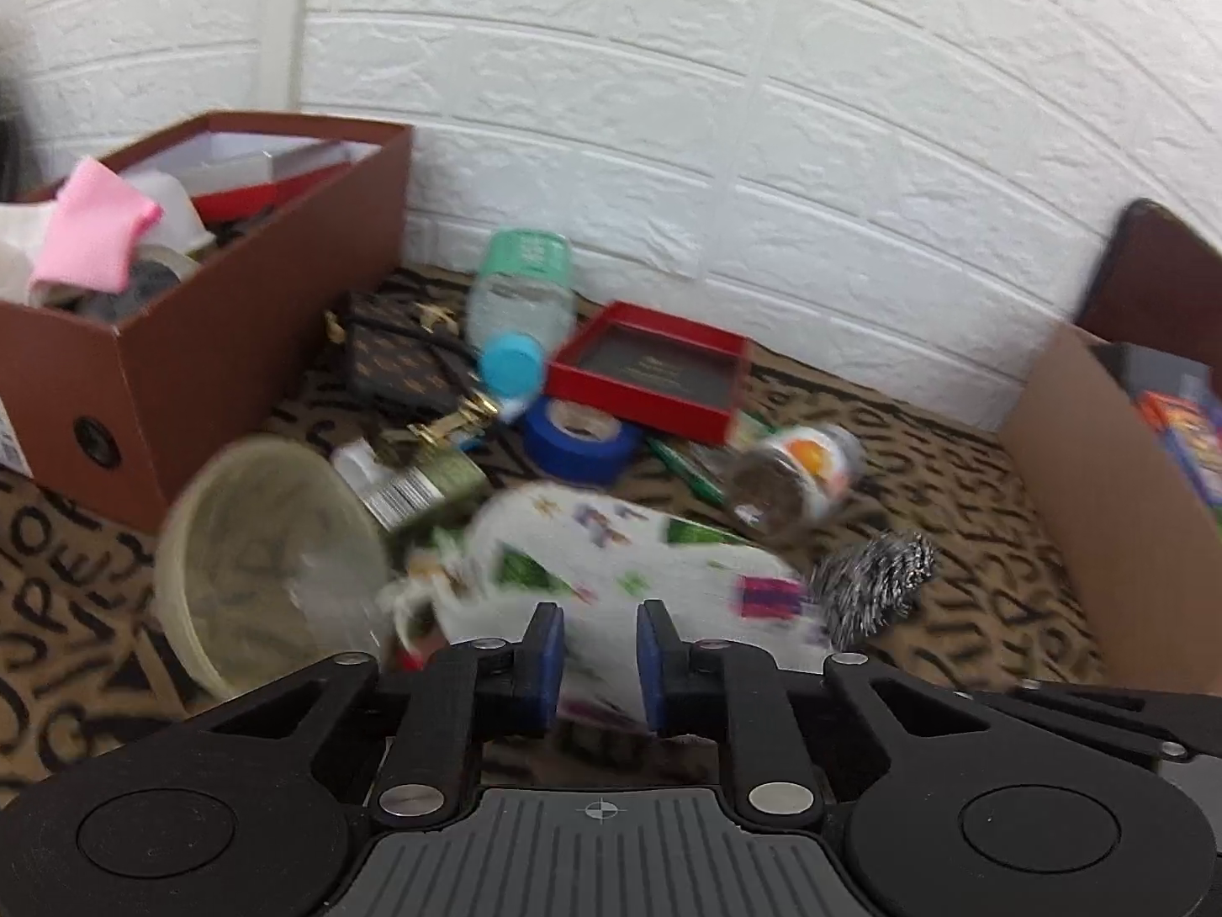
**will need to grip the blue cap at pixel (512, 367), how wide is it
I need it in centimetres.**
Around 3.2 centimetres

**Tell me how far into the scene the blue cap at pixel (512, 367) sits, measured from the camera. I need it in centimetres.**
Around 30.3 centimetres

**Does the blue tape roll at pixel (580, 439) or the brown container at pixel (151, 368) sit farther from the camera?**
The blue tape roll

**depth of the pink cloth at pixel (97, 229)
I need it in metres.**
Around 0.198 metres

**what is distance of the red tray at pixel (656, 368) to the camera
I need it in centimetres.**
Around 37.5 centimetres

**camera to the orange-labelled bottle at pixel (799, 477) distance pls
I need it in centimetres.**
Around 26.9 centimetres

